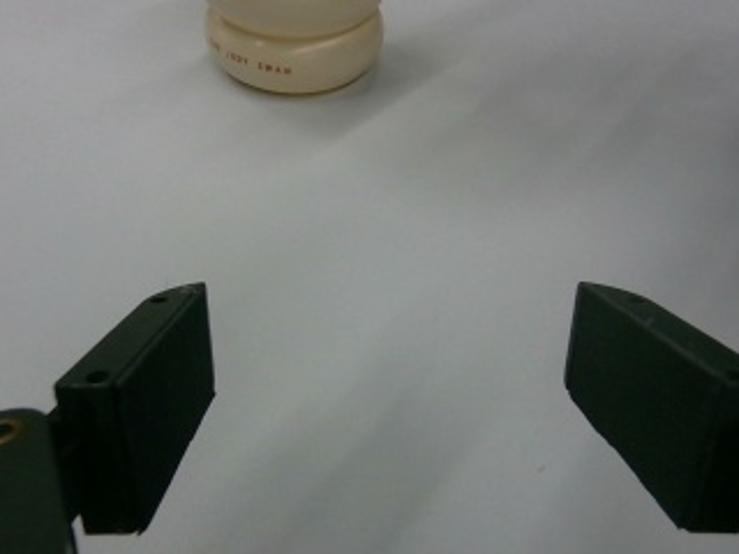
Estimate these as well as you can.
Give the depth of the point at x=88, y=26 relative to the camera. 31.2 cm.
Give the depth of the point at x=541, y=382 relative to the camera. 19.1 cm.
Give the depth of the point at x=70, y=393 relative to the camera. 6.5 cm.
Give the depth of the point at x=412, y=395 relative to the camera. 18.2 cm.
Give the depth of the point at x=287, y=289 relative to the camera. 20.5 cm.
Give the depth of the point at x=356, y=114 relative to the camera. 28.0 cm.
